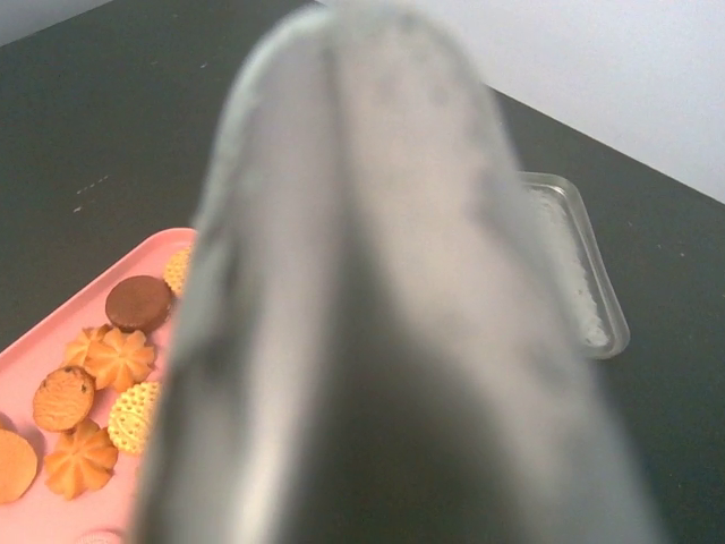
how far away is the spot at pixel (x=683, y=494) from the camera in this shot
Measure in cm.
31.4 centimetres.
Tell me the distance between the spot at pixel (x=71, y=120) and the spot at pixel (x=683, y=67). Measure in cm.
57.6 centimetres.
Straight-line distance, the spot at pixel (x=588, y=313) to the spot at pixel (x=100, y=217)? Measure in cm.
40.0 centimetres.
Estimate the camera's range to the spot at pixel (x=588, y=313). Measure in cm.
37.9 centimetres.
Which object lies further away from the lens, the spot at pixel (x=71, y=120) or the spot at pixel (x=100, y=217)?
The spot at pixel (x=71, y=120).
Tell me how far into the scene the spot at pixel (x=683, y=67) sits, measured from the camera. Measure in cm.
45.1 centimetres.
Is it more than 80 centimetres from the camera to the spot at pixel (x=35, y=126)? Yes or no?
No.
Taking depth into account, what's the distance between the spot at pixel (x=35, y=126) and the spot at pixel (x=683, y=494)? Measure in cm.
60.8 centimetres.
